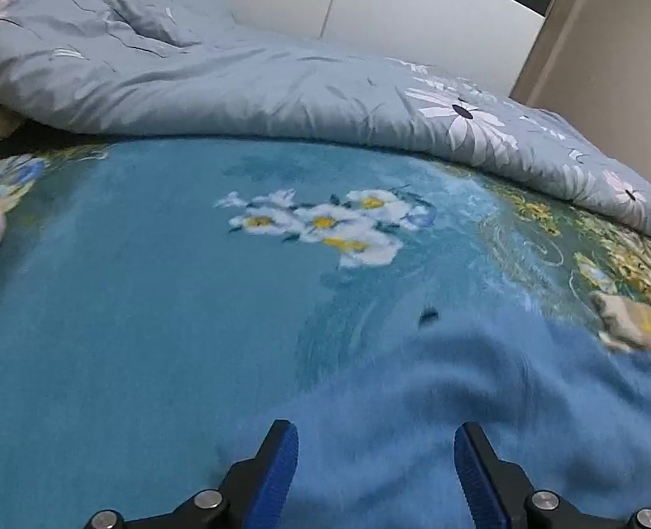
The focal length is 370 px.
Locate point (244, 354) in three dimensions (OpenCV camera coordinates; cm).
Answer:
(-5.5, 5.9, 23.9)

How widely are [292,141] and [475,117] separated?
1.065ft

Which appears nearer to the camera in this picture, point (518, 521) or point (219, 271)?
point (518, 521)

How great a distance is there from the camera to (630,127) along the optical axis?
185.0cm

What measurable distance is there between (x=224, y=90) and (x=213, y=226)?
0.272 meters

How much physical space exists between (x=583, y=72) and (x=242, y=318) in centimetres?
343.8

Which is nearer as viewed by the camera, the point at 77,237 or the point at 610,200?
the point at 77,237

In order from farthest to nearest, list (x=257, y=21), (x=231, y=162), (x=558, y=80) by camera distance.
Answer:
1. (x=558, y=80)
2. (x=257, y=21)
3. (x=231, y=162)

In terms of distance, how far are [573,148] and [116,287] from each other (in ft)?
2.982

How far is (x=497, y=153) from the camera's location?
55.8 centimetres

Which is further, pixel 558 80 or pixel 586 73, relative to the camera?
pixel 558 80

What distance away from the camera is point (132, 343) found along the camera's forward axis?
0.746 ft

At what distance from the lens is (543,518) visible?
5.4 centimetres

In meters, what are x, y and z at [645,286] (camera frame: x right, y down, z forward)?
(0.534, 0.010, 0.451)

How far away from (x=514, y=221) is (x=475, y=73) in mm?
1530

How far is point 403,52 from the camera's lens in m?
1.532

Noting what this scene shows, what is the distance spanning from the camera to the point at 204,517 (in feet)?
0.207

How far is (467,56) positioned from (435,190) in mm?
1520

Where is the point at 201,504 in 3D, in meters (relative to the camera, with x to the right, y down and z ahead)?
(-0.030, 0.052, 0.067)

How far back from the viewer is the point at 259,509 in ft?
0.231

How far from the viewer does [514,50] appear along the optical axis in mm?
1513

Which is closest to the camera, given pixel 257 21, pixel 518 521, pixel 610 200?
pixel 518 521

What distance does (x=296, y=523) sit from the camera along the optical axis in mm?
148
